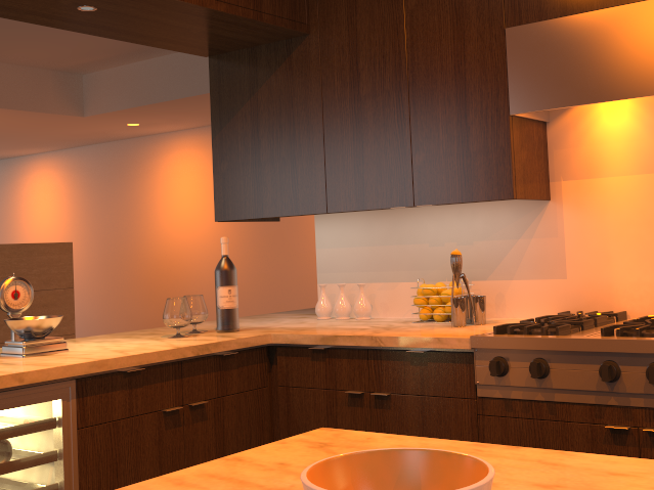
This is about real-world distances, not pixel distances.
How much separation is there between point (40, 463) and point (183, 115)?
6.45 m

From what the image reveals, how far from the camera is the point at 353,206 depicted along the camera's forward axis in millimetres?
3688

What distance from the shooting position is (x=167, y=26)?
3606 millimetres

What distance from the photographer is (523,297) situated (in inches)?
140

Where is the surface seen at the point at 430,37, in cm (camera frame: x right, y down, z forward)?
(40, -80, 343)

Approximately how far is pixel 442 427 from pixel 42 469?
4.11 ft

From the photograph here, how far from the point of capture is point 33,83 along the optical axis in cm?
839

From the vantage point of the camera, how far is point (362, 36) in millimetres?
3637

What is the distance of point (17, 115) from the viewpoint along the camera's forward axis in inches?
336

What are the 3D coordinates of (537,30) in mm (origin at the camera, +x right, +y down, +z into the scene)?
(746, -761, 3144)

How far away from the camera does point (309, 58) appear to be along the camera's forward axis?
150 inches

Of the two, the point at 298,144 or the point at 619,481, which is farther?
the point at 298,144

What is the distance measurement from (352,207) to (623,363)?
4.61ft

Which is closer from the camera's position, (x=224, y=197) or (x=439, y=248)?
(x=439, y=248)

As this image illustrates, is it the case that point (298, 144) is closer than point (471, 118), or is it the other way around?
point (471, 118)

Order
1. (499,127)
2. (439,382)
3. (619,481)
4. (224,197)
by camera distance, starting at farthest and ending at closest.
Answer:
(224,197) > (499,127) > (439,382) > (619,481)

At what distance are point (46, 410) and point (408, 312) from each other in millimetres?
1637

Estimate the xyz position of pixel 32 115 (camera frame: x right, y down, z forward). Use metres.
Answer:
(-2.71, -1.21, 8.56)

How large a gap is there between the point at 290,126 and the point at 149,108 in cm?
484

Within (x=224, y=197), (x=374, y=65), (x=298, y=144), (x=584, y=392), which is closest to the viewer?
(x=584, y=392)

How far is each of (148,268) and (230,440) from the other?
7.21m

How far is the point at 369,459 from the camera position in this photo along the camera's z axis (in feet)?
2.36

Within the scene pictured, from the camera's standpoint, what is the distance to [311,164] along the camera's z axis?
12.5ft
